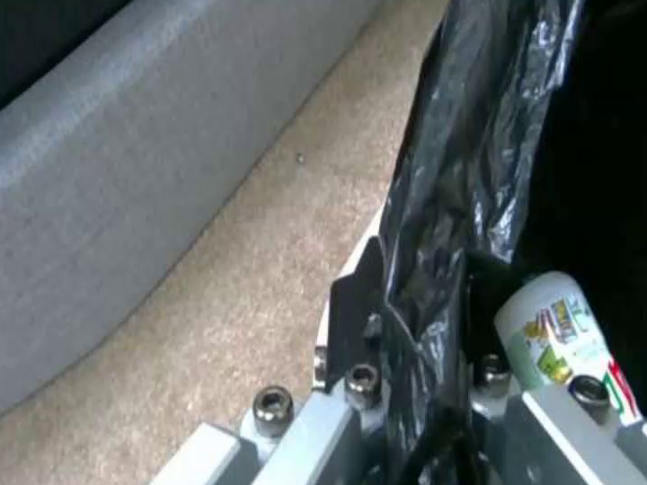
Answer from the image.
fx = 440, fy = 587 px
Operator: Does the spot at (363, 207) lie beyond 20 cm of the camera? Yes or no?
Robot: yes
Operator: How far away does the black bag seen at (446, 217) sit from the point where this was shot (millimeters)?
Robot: Around 106 mm.
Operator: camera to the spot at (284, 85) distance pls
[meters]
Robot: The spot at (284, 85) sits about 0.489 m away.
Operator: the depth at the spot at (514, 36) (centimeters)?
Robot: 11.1 cm.
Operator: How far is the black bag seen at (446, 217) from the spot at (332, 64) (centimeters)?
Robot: Just about 47.0 cm.
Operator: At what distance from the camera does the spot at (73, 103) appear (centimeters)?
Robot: 31.9 cm, roughly.
